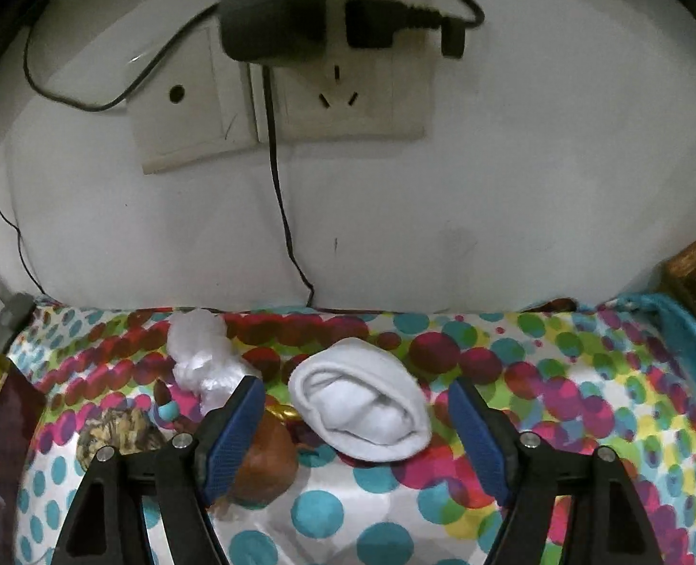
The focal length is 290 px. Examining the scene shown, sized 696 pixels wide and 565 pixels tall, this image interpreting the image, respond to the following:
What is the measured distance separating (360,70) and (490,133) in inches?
2.83

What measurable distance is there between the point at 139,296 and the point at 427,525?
0.895 ft

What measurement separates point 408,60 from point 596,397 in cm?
21.4

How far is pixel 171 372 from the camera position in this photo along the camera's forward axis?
0.551 ft

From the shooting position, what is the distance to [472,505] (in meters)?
0.10

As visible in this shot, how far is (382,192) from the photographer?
0.15 m

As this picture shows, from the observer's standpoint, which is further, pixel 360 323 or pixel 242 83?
pixel 360 323

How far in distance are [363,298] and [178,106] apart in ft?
0.56

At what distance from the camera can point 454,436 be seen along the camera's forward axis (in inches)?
4.93

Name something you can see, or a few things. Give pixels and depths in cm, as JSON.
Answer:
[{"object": "woven ball", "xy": [119, 433], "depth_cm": 8.8}, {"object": "crumpled white plastic bag", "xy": [200, 356], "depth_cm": 13.9}, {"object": "rolled white sock", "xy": [362, 409], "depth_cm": 10.9}]

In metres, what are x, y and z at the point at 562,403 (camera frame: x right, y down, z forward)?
(0.125, 0.068, 0.126)

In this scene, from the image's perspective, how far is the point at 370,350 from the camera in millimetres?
122

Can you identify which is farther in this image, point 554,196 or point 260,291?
point 260,291

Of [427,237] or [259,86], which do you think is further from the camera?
[427,237]

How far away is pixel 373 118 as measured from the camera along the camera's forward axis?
0.12 m

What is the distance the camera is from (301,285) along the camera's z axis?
0.649 ft

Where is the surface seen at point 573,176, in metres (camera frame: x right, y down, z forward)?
(0.133, -0.067, 0.129)

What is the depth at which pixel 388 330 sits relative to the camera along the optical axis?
18.5 centimetres
